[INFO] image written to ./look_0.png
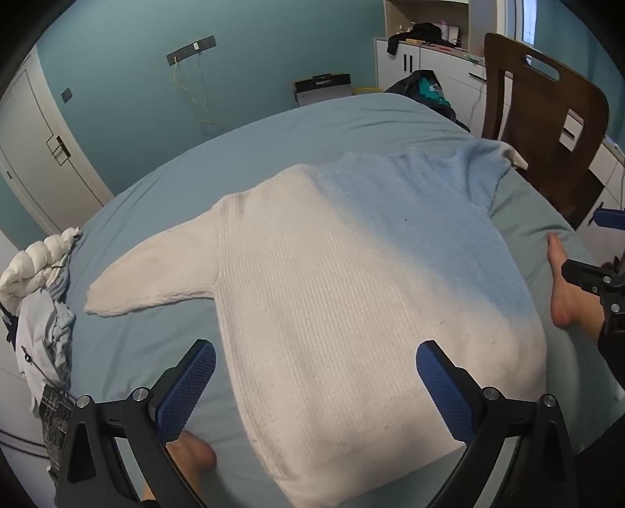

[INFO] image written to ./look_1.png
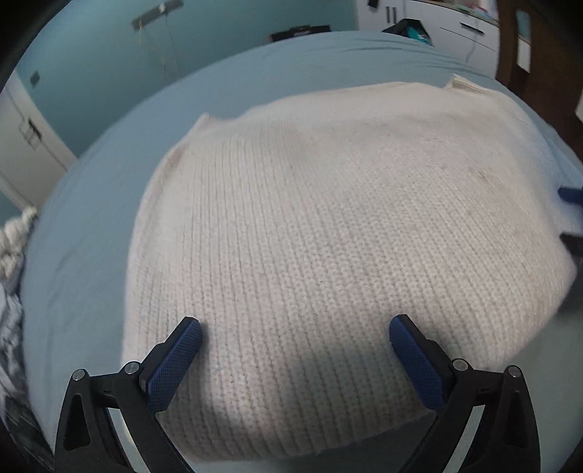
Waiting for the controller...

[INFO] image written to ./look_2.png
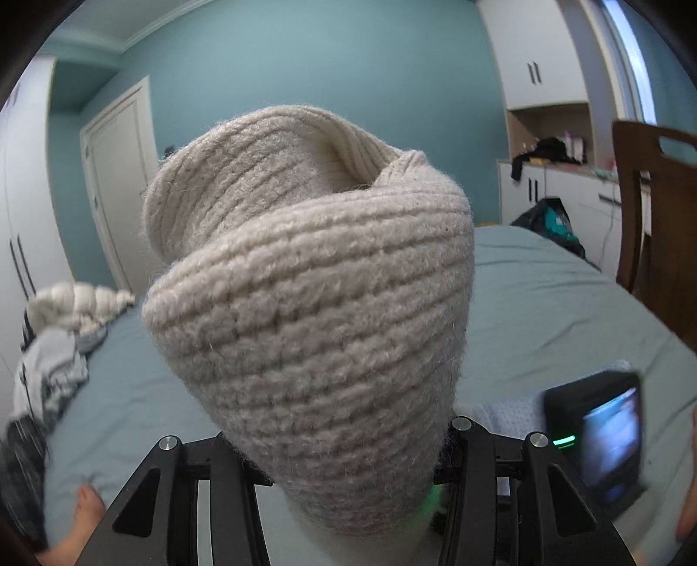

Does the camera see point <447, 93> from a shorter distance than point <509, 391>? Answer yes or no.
no

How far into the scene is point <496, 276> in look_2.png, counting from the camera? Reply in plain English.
About 533 mm.

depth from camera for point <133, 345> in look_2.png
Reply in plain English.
Depth: 485 mm.

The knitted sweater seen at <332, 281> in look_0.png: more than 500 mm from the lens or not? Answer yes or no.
no

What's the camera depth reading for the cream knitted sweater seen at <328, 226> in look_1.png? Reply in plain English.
It's roughly 132 mm from the lens.

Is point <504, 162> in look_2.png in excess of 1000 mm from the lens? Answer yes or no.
yes

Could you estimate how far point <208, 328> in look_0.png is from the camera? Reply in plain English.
Point <208, 328> in look_0.png sits about 387 mm away.

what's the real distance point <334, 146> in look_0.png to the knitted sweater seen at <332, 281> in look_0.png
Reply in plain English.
It's about 436 mm.

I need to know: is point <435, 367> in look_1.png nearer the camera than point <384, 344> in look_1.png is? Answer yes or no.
yes

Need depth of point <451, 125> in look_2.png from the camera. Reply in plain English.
About 1431 mm from the camera.

